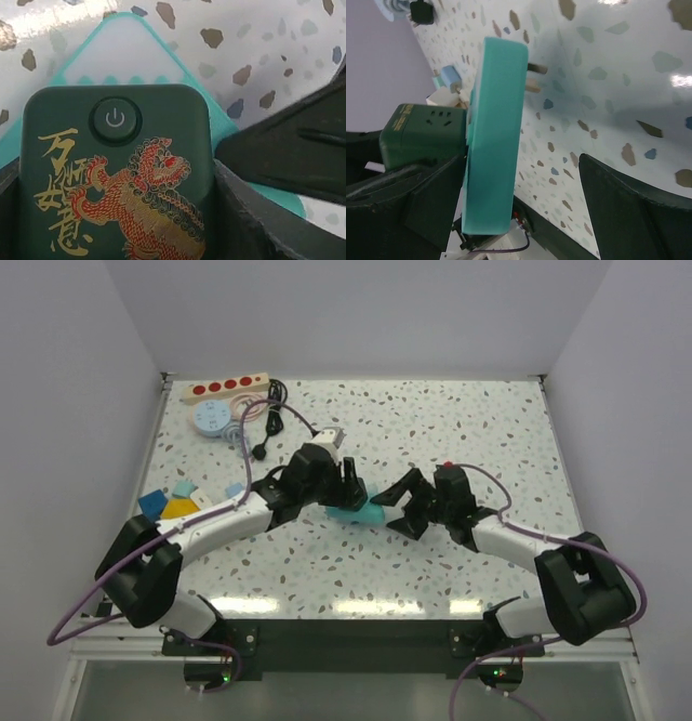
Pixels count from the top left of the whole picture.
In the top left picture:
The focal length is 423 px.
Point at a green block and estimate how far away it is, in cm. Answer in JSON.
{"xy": [114, 181], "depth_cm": 11.4}
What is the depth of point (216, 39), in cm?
31.1
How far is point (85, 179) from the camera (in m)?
0.114
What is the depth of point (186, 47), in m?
0.299
